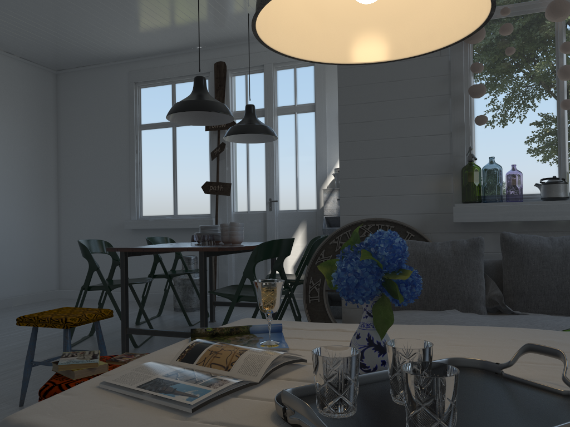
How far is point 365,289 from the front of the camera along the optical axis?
112 cm

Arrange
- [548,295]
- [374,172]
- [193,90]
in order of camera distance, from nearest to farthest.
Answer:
[548,295]
[374,172]
[193,90]

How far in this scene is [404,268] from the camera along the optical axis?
3.90ft

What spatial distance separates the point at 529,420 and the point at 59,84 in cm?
859

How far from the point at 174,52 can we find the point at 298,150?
2423mm

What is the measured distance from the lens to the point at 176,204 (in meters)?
7.29

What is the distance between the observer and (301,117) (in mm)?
6633

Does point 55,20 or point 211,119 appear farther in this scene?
point 55,20

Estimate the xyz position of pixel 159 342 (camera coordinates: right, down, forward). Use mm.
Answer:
(-1192, 1144, 4686)

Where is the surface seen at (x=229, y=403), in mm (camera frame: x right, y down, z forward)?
(-117, 380, 1034)

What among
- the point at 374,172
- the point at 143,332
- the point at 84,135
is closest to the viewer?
the point at 374,172

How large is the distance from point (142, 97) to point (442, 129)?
5.20 meters

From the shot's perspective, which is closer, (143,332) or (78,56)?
(143,332)

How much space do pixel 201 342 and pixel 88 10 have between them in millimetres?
5664

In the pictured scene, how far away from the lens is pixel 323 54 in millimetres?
1537

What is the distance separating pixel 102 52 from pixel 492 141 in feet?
19.0

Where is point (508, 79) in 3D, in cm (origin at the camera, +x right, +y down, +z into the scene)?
(164, -105, 362)

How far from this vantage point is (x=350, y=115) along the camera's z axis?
3948mm

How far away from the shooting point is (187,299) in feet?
20.9

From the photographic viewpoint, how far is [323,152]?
254 inches

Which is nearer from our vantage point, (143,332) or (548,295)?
(548,295)

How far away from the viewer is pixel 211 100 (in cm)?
456

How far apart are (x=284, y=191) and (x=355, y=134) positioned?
9.36ft
